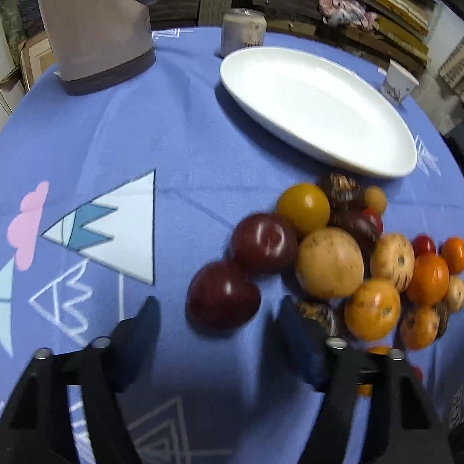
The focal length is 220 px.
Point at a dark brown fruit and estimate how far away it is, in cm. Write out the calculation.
Location: (223, 298)
Opposite edges: (196, 273), (243, 324)
Apparent size = sqrt((243 - 196)^2 + (324 - 273)^2) = 69 px
True size ≈ 3.6 cm
Distance from the camera = focal length * true size / apparent size = 220 * 3.6 / 69 = 11.5 cm
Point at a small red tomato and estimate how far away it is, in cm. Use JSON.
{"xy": [376, 218], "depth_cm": 14.1}
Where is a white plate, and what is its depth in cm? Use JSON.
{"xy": [309, 100], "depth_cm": 21.3}
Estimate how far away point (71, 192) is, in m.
0.156
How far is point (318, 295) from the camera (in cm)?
11.6
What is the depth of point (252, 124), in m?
0.189
